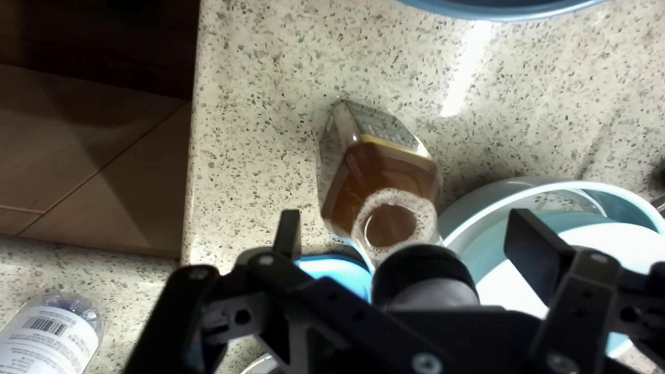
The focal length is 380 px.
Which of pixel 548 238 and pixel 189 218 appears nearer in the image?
pixel 548 238

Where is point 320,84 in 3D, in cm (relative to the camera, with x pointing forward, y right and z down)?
(31.4, -1.2, -8.5)

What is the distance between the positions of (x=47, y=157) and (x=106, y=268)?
1.061ft

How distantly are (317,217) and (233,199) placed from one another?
3.16 inches

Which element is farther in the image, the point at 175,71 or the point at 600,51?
the point at 175,71

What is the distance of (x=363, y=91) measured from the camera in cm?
31.9

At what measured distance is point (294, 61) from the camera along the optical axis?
0.305 metres

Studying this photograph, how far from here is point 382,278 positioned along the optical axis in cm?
14.8

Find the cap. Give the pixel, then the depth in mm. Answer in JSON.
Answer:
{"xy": [423, 265], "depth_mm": 143}

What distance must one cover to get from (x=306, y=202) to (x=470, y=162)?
15.7 centimetres

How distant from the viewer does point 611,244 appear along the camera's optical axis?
25.6cm

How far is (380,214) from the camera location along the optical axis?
0.195 metres

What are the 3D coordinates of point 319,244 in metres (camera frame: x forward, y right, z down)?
(0.379, -0.015, 0.057)

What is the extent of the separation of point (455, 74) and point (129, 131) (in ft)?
2.168

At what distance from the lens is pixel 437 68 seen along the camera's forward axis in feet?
1.036

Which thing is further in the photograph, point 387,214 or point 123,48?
point 123,48

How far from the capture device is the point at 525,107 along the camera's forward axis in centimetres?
33.5

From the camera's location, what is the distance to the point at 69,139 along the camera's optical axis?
25.84 inches
